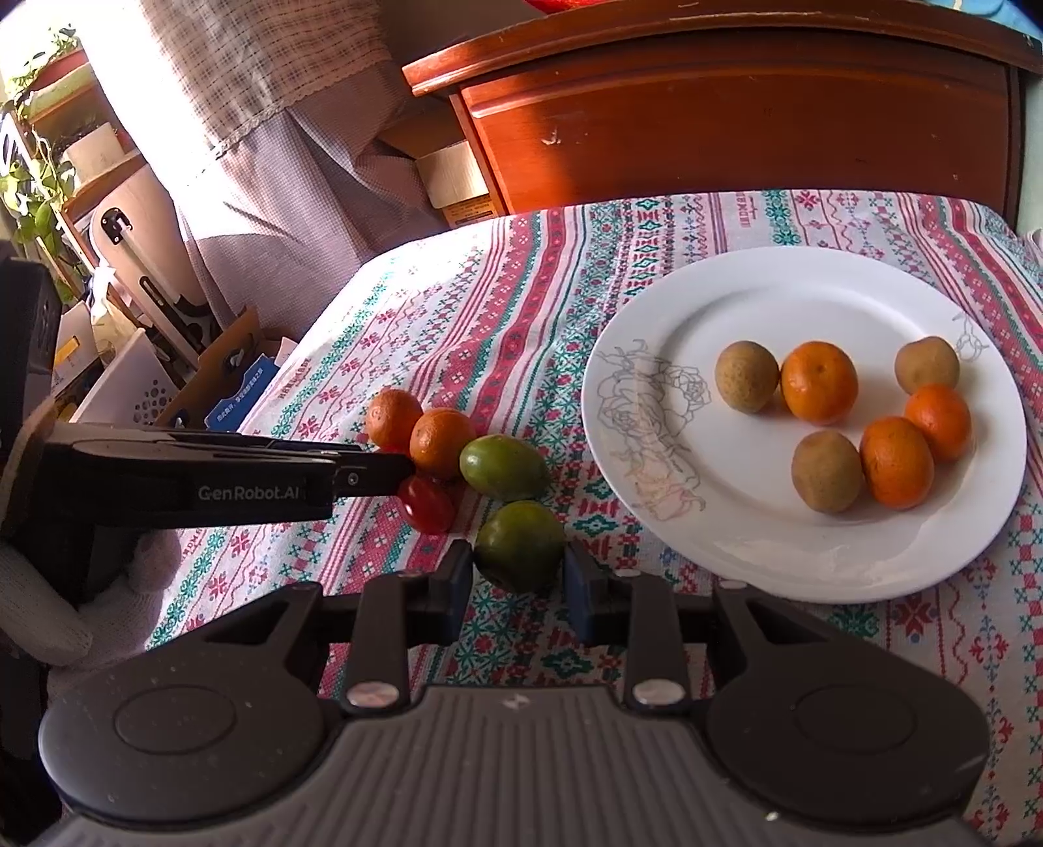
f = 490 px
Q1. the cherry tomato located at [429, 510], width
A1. 2.7 cm

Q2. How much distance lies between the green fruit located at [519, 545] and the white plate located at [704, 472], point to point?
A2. 7.9 cm

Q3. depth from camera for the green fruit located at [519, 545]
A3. 13.9 cm

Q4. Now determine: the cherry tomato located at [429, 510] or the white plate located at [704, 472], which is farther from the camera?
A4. the cherry tomato

